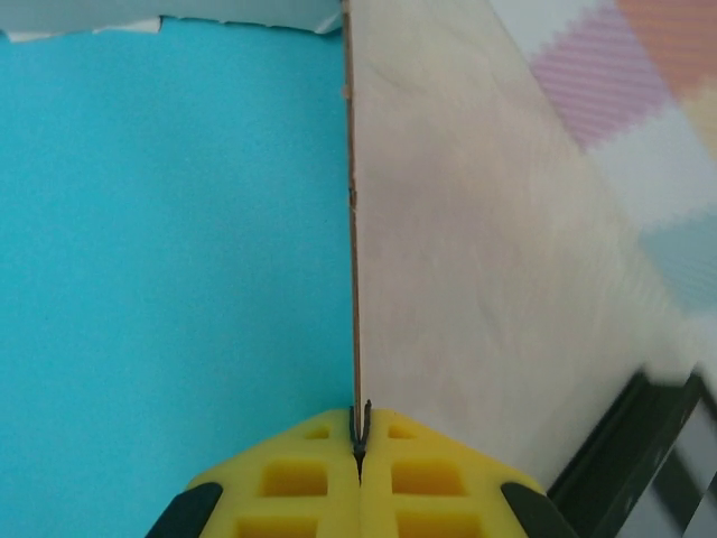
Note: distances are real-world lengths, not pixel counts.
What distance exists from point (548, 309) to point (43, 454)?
0.314 metres

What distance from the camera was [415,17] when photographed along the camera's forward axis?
33.2cm

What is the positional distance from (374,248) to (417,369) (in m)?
0.079

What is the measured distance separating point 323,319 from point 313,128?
11.9 cm

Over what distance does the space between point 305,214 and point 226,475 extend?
0.674ft

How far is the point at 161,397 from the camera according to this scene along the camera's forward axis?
8.24 inches

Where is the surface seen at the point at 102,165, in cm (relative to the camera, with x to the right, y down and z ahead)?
(-12.7, -5.3, 22.1)

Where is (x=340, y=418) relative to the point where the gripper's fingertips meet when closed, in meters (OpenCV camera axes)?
(-0.004, -0.006, -0.008)

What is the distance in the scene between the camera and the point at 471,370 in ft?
0.941

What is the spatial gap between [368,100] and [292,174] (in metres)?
0.083

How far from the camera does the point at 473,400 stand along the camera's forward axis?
0.927 ft

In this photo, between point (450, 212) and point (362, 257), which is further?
point (450, 212)

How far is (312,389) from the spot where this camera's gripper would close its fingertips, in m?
0.153

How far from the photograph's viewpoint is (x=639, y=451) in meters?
0.283

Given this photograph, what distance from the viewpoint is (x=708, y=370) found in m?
0.387

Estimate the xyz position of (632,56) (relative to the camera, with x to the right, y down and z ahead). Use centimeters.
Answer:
(20.2, -15.5, 31.6)

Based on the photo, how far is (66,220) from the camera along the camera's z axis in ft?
0.687

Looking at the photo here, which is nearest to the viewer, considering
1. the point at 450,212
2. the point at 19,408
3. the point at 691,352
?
the point at 19,408

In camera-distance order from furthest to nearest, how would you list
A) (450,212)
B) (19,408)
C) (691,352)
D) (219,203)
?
(691,352), (450,212), (219,203), (19,408)

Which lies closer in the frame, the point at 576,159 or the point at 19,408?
the point at 19,408

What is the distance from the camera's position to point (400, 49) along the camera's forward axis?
1.049ft

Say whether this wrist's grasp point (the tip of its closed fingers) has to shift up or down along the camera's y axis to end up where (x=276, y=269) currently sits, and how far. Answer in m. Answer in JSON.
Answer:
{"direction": "up", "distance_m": 0.036}

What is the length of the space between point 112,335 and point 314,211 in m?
0.125

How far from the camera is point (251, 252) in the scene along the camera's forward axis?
0.242 meters

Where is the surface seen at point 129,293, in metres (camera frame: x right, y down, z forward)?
(-0.109, 0.011, 0.213)

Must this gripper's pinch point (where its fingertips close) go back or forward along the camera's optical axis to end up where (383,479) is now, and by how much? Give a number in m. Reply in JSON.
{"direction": "back", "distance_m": 0.028}

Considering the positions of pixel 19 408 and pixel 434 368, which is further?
pixel 434 368
